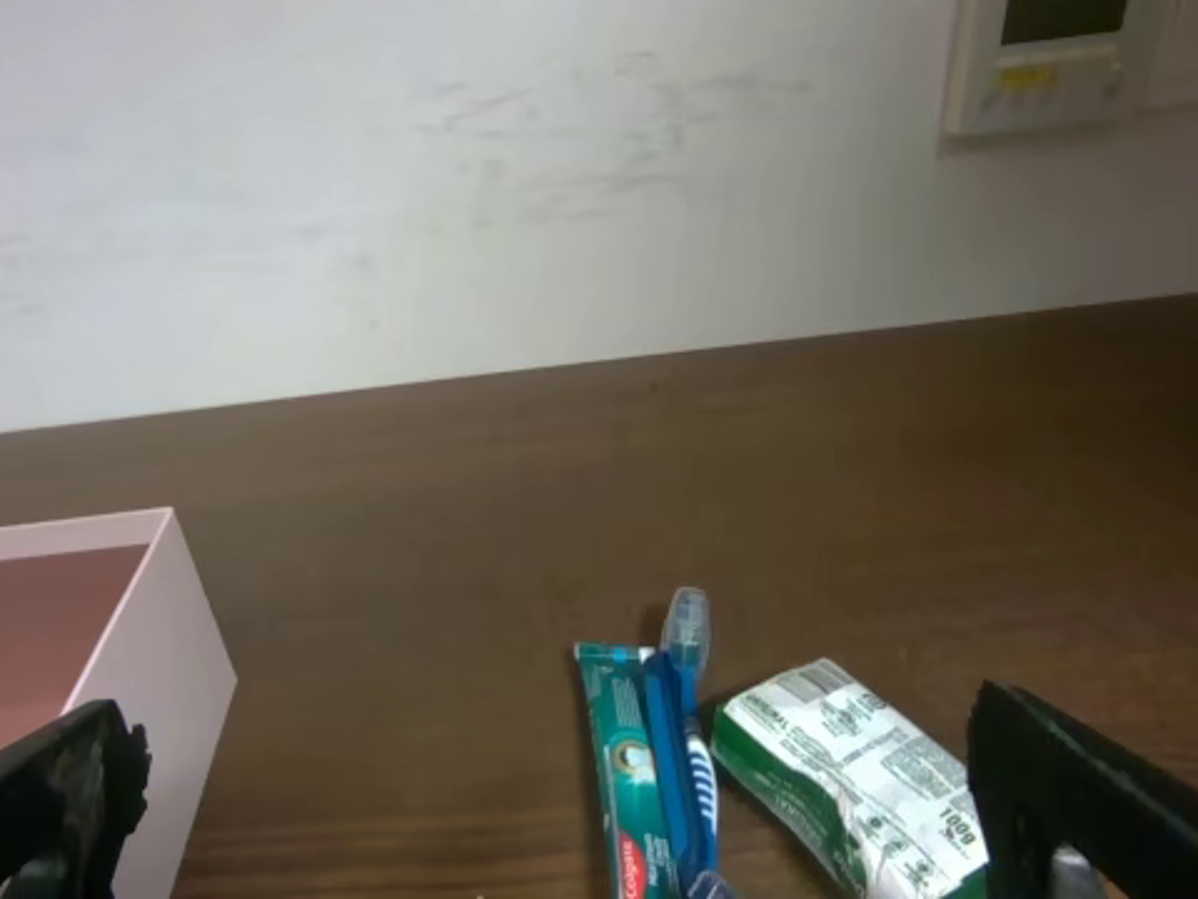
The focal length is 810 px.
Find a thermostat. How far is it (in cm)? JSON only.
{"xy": [1051, 53], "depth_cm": 53.2}
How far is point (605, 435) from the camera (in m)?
0.524
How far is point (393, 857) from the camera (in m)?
0.274
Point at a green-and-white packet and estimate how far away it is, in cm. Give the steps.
Location: (834, 760)
Endpoints: (809, 844), (922, 731)
Size in pixels = sqrt((922 - 809)**2 + (844 - 731)**2) = 160 px
True size ~ 5.2 cm
Distance from the camera = focal length * true size / size in pixels = 810 * 5.2 / 160 = 26.3 cm
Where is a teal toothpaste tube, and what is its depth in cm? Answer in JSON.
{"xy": [612, 663], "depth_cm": 32.8}
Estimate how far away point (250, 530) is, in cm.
46.9
